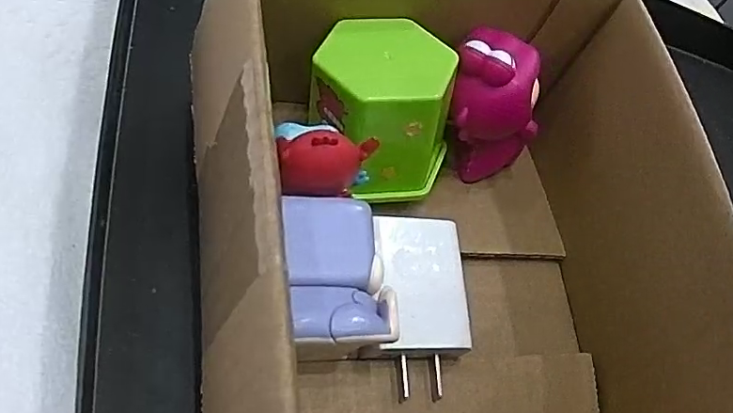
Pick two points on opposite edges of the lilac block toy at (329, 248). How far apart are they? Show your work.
True size ≈ 2.7 cm
Opposite edges: (328, 286), (331, 198)
Size in pixels = √((331 − 328)² + (286 − 198)²) = 88 px
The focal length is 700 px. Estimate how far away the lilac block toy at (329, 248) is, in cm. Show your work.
Distance = focal length × true size / size in pixels = 700 × 2.7 / 88 = 21.5 cm
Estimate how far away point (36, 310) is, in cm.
23.2
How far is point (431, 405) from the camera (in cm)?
23.5
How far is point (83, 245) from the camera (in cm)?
24.5
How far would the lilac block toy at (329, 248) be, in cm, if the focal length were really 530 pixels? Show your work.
Distance = focal length × true size / size in pixels = 530 × 2.7 / 88 = 16.3 cm
